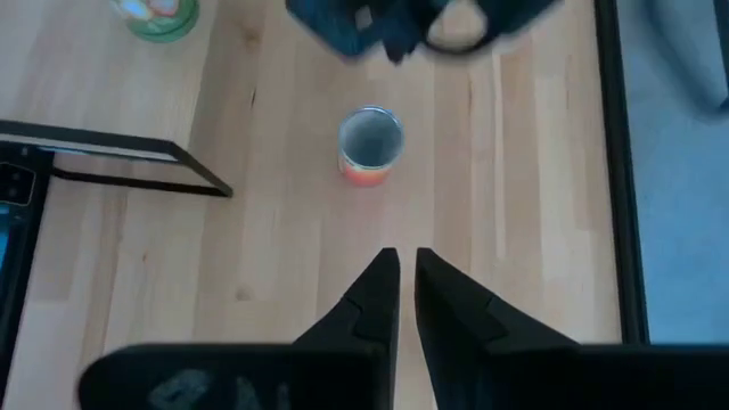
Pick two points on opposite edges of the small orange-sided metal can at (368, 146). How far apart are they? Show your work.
Physical size ~ 6.7 cm
Edges: (338, 146), (403, 146)
Size in the image = 403 - 338 = 65 px
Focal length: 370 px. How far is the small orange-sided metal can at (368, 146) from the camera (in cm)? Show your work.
Distance from the camera = focal length * physical size / size in the image = 370 * 6.7 / 65 = 38.1 cm
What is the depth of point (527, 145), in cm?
49.8
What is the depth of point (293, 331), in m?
0.433
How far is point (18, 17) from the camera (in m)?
0.322
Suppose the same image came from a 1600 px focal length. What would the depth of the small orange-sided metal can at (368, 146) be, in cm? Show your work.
Distance from the camera = focal length * physical size / size in the image = 1600 * 6.7 / 65 = 164.9 cm
